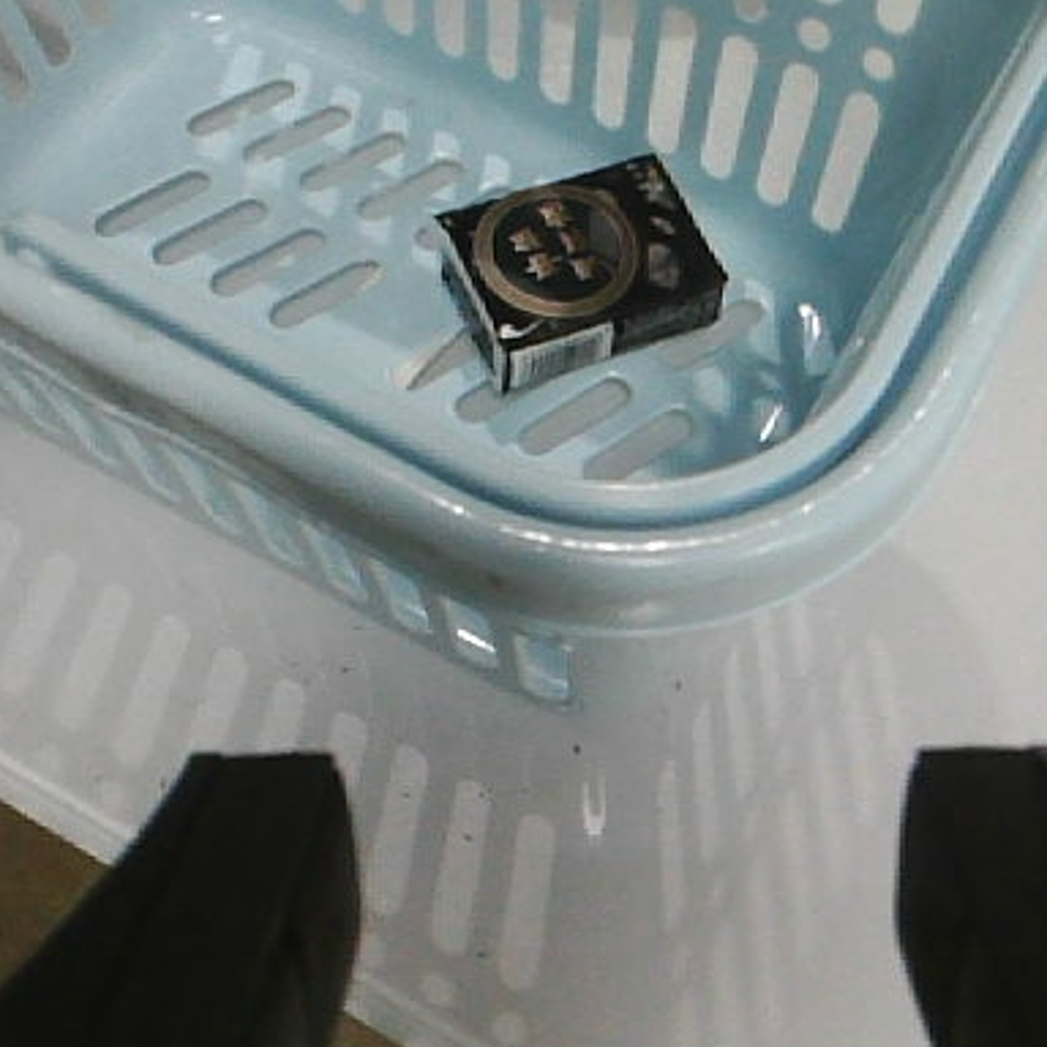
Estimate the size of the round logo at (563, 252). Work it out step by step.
Actual size ~ 4.8 cm
Edges: (475, 252), (636, 252)
Size in the image = 636 - 475 = 161 px
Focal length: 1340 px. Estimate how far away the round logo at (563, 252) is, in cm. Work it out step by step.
Depth = focal length * actual size / size in the image = 1340 * 4.8 / 161 = 40.0 cm
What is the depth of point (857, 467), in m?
0.195
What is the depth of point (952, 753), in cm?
10.7
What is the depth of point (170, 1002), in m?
0.082
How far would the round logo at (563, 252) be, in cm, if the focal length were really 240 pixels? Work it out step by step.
Depth = focal length * actual size / size in the image = 240 * 4.8 / 161 = 7.2 cm
